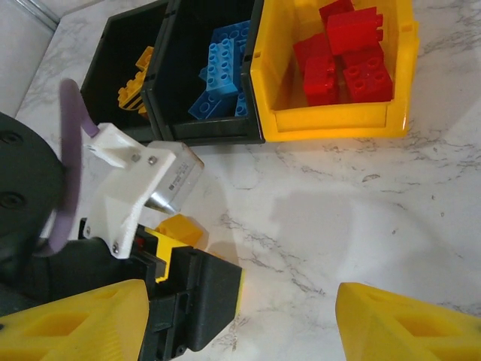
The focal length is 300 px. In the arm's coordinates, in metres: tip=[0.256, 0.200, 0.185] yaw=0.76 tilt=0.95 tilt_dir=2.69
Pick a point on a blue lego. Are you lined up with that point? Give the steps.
Blue lego: at (224, 59)
Going straight down, the gripper lands at: (337, 310)
Error right in the picture ≈ -0.077 m
Error up in the picture ≈ 0.250 m
Picture right, in the arm's axes = (cos(yaw), sin(yaw)) = (cos(0.76), sin(0.76)) = (0.725, 0.689)
Picture up, in the arm's axes = (-sin(yaw), cos(yaw)) = (-0.689, 0.725)
Move = error right * picture right + error up * picture up = -0.077 * (0.725, 0.689) + 0.250 * (-0.689, 0.725) = (-0.228, 0.128) m
New position = tip + move = (0.256, 0.200) + (-0.228, 0.128) = (0.028, 0.328) m
Length of the move = sqrt((-0.228)^2 + 0.128^2) = 0.261 m
Lined up (within 0.02 m)? 0.261 >= 0.02, so no
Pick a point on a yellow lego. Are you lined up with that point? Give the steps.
Yellow lego: at (177, 227)
Going straight down, the gripper lands at: (337, 310)
Error right in the picture ≈ -0.143 m
Error up in the picture ≈ 0.078 m
Picture right, in the arm's axes = (cos(yaw), sin(yaw)) = (cos(0.76), sin(0.76)) = (0.725, 0.689)
Picture up, in the arm's axes = (-sin(yaw), cos(yaw)) = (-0.689, 0.725)
Move = error right * picture right + error up * picture up = -0.143 * (0.725, 0.689) + 0.078 * (-0.689, 0.725) = (-0.157, -0.042) m
New position = tip + move = (0.256, 0.200) + (-0.157, -0.042) = (0.099, 0.158) m
Length of the move = sqrt((-0.157)^2 + (-0.042)^2) = 0.163 m
Lined up (within 0.02 m)? 0.163 >= 0.02, so no
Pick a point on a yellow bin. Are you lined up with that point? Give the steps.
Yellow bin: at (289, 22)
Going straight down, the gripper lands at: (337, 310)
Error right in the picture ≈ -0.003 m
Error up in the picture ≈ 0.272 m
Picture right, in the arm's axes = (cos(yaw), sin(yaw)) = (cos(0.76), sin(0.76)) = (0.725, 0.689)
Picture up, in the arm's axes = (-sin(yaw), cos(yaw)) = (-0.689, 0.725)
Move = error right * picture right + error up * picture up = -0.003 * (0.725, 0.689) + 0.272 * (-0.689, 0.725) = (-0.190, 0.195) m
New position = tip + move = (0.256, 0.200) + (-0.190, 0.195) = (0.066, 0.395) m
Length of the move = sqrt((-0.190)^2 + 0.195^2) = 0.272 m
Lined up (within 0.02 m)? 0.272 >= 0.02, so no
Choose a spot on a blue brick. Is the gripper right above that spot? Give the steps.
Blue brick: at (206, 108)
Going straight down, the gripper lands at: (337, 310)
Error right in the picture ≈ -0.115 m
Error up in the picture ≈ 0.216 m
Picture right, in the arm's axes = (cos(yaw), sin(yaw)) = (cos(0.76), sin(0.76)) = (0.725, 0.689)
Picture up, in the arm's axes = (-sin(yaw), cos(yaw)) = (-0.689, 0.725)
Move = error right * picture right + error up * picture up = -0.115 * (0.725, 0.689) + 0.216 * (-0.689, 0.725) = (-0.232, 0.077) m
New position = tip + move = (0.256, 0.200) + (-0.232, 0.077) = (0.024, 0.277) m
Length of the move = sqrt((-0.232)^2 + 0.077^2) = 0.244 m
Lined up (within 0.02 m)? 0.244 >= 0.02, so no
